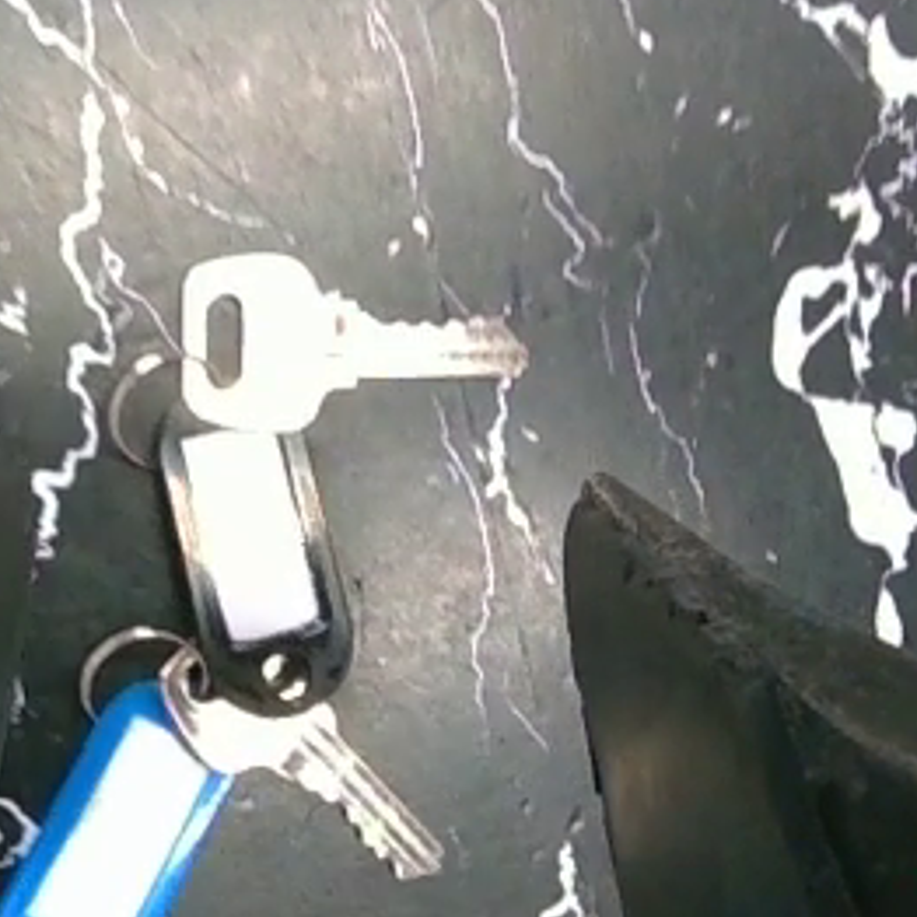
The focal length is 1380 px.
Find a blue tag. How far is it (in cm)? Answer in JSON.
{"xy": [89, 901], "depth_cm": 18.9}
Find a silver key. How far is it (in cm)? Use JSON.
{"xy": [306, 341], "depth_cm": 20.1}
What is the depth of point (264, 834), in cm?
20.0
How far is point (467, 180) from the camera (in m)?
0.209
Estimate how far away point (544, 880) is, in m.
0.211
